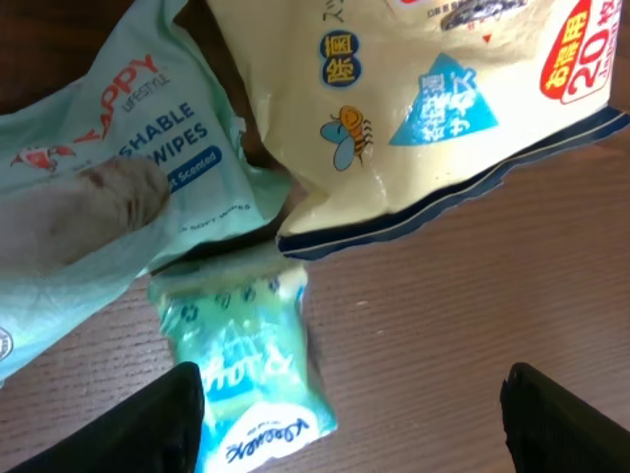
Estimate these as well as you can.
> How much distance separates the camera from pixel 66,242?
approximately 10.9 cm
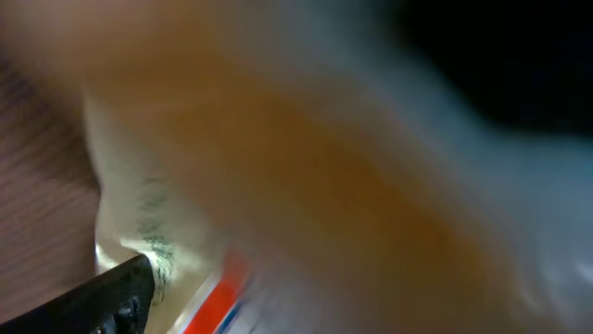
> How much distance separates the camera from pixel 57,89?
approximately 9.4 cm
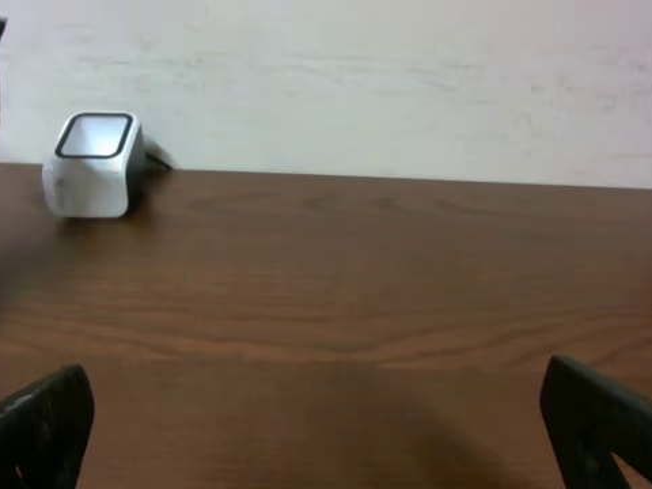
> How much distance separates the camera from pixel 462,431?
approximately 27.7 cm
